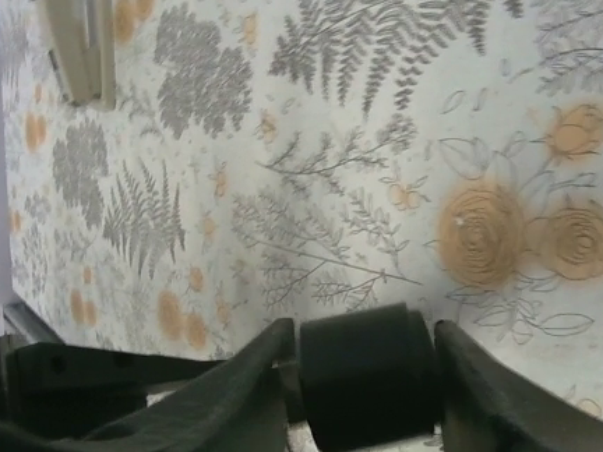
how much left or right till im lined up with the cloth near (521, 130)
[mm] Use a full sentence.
Laterally, the cloth near (521, 130) lies away from the gripper tips by 59 millimeters to the right.
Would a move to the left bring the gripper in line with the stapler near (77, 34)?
Yes
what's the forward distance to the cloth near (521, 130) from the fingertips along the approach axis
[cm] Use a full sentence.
For the fingertips to be even with the cloth near (521, 130), the arm must advance 9.0 centimeters.
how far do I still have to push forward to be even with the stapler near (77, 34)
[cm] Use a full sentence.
Depth-wise, along the approach, the stapler near (77, 34) lies in front of the fingers by 33.5 centimeters.
